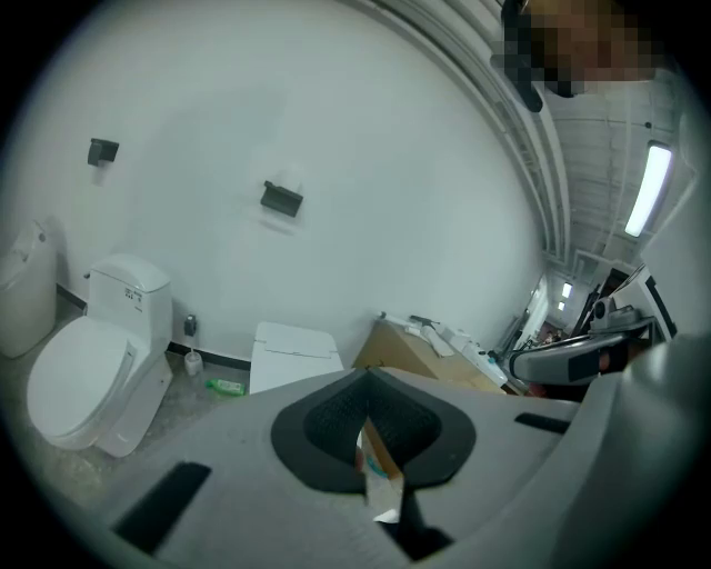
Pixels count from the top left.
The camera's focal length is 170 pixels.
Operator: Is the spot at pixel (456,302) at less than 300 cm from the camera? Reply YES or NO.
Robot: YES
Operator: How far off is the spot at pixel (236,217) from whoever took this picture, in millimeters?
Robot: 625 mm
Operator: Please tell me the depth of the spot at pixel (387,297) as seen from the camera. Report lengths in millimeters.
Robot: 1118 mm
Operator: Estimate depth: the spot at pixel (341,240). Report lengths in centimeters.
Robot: 85.9 cm
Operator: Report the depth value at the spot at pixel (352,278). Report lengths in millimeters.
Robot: 967 mm
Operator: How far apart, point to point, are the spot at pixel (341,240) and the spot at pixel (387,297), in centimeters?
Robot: 49.2 cm
